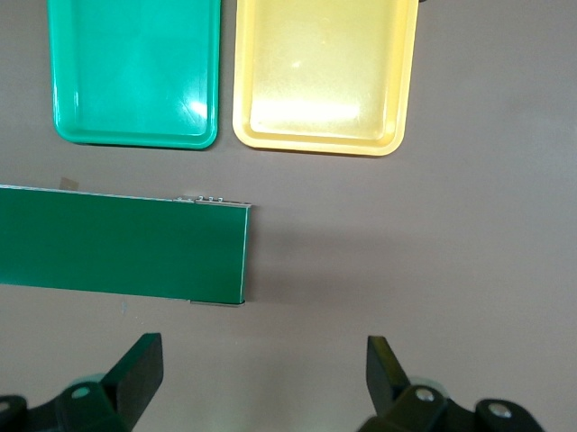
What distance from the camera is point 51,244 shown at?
0.515 m

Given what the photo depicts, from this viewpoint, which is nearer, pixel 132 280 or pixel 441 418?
pixel 441 418

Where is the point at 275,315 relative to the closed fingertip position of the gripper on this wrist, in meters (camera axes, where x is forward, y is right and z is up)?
(0.444, -0.016, -0.111)

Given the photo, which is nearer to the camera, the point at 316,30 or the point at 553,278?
the point at 316,30

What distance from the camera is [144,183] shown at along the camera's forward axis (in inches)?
22.52

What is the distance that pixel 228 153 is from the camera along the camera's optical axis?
0.565 metres

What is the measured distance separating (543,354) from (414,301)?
10.23 inches

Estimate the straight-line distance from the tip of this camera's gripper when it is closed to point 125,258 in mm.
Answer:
426

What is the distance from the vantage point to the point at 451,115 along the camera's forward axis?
1.830ft

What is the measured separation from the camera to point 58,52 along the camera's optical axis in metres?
0.521

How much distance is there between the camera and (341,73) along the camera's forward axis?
0.546 metres

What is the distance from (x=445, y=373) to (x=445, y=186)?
340 mm

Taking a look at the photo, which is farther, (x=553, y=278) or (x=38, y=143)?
(x=553, y=278)

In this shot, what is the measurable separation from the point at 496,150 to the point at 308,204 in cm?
32.0

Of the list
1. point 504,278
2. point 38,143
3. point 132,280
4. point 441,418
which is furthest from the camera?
point 504,278

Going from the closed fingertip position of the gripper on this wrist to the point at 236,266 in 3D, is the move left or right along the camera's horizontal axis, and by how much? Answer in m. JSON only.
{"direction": "left", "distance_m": 0.071}

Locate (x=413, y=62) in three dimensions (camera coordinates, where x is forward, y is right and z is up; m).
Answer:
(0.545, 0.192, 0.244)

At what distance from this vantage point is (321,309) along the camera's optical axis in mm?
607

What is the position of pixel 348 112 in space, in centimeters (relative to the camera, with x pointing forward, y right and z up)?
(55.6, 9.2, 16.7)

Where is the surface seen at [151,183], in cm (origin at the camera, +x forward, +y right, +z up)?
(57.2, -22.8, 5.7)

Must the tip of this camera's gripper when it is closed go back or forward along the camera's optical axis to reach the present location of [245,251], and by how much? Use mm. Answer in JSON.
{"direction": "forward", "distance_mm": 362}

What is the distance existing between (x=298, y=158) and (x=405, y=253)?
0.241 m

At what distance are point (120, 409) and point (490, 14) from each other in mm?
674

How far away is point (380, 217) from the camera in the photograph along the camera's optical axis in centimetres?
58.3

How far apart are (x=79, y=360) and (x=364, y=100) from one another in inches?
26.31

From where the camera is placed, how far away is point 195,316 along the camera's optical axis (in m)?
0.608

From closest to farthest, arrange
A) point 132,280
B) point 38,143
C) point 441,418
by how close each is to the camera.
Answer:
point 441,418 < point 132,280 < point 38,143
